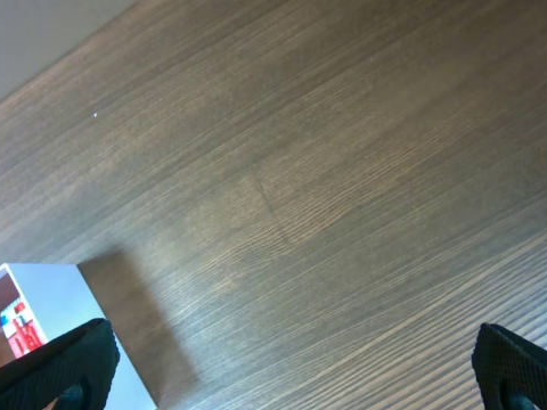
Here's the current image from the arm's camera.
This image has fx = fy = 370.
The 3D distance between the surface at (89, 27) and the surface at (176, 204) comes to 27 cm.
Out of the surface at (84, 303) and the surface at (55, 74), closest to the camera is the surface at (84, 303).
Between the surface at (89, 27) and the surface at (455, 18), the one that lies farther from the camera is the surface at (89, 27).
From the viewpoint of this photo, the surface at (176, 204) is 43 cm away.
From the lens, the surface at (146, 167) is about 45 cm away.
